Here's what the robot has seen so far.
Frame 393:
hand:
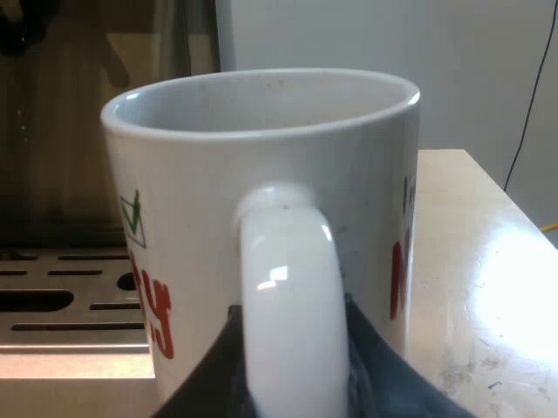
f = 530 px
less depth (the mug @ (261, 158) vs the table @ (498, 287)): The mug.
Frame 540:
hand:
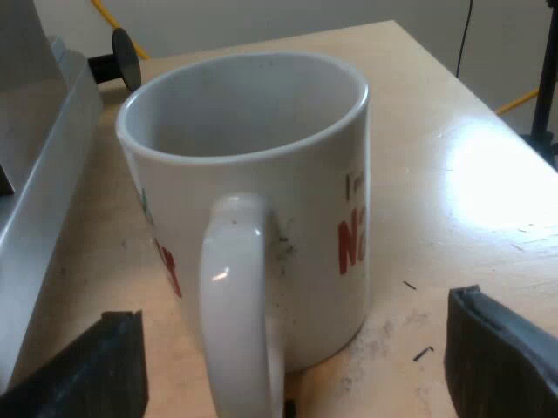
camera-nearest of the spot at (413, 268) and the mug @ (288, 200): The mug @ (288, 200).
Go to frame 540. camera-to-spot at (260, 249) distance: 136 millimetres.
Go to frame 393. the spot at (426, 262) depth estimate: 424 millimetres.
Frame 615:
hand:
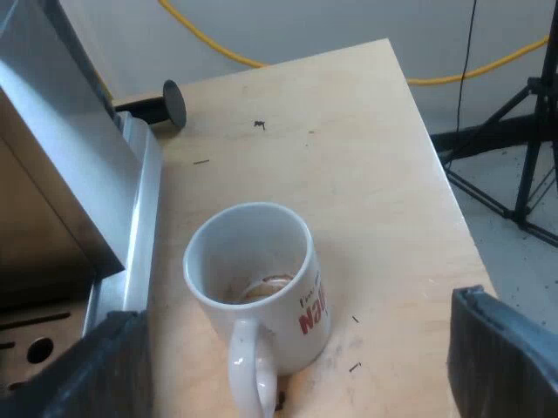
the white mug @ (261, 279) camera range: 408 millimetres.
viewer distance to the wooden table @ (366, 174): 484 millimetres.
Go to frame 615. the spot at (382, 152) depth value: 498 millimetres.
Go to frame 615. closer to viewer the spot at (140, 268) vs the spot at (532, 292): The spot at (140, 268).
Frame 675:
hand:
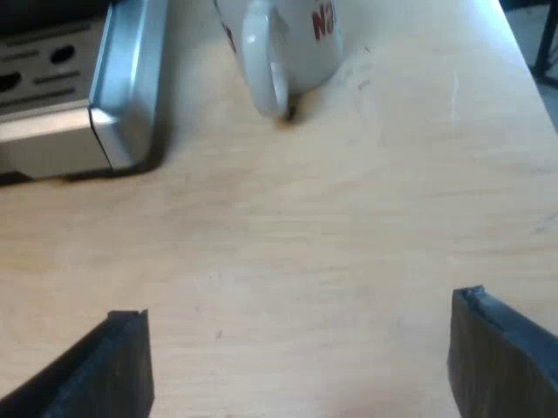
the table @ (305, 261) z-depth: 316 millimetres.
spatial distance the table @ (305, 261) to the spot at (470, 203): 103 millimetres.
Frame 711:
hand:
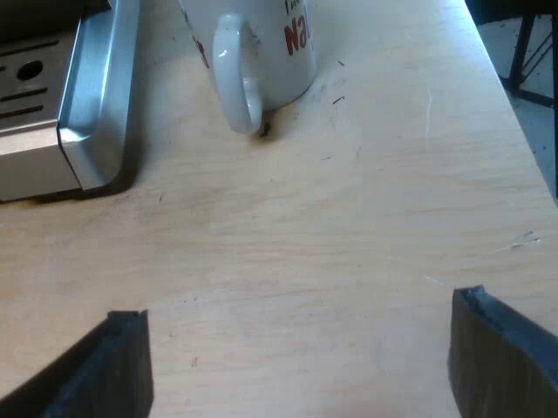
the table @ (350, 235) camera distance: 320 millimetres.
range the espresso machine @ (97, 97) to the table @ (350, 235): 186 millimetres.
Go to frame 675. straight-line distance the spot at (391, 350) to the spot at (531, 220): 110 millimetres.
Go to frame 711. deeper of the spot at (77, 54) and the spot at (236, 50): The spot at (77, 54).
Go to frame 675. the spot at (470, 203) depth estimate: 317 millimetres.
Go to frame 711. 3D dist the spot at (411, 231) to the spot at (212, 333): 129 millimetres.
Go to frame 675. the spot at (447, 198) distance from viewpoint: 322 millimetres.
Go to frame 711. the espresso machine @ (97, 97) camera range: 347 millimetres.
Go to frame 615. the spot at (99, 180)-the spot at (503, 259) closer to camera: The spot at (99, 180).
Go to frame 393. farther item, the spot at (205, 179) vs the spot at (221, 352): The spot at (205, 179).
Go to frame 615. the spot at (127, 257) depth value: 401 millimetres.
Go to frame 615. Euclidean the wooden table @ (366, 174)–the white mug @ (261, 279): 147 millimetres.
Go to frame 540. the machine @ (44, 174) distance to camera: 251 millimetres.
